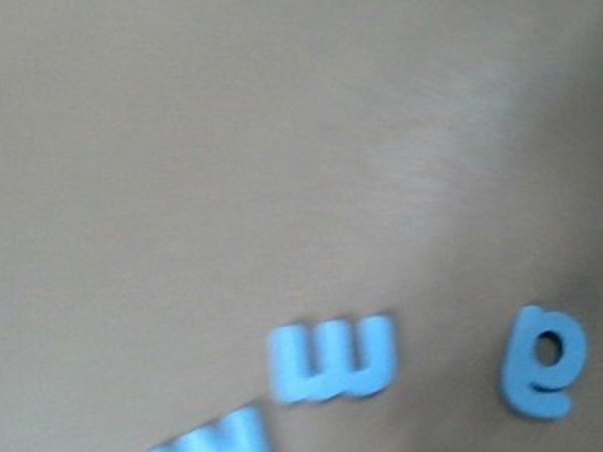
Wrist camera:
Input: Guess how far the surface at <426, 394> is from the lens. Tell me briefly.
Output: Maybe 19.4 centimeters.
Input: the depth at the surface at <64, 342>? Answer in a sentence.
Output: The depth is 21.4 centimeters.
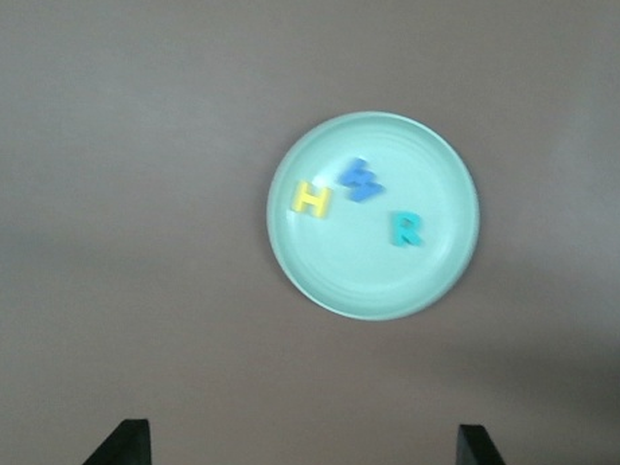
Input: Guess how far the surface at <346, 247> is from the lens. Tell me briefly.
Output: Maybe 52.7 centimeters.
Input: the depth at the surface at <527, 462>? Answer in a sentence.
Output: The depth is 53.0 centimeters.
